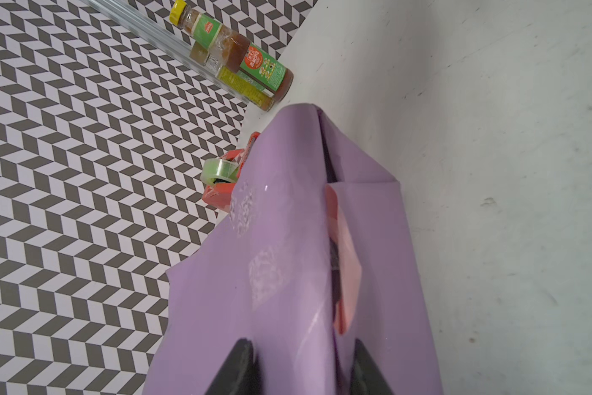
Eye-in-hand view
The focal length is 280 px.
The axial distance from the jaws to the lilac paper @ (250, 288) is 22 mm.
For alignment with the lilac paper, the direction of travel is left.
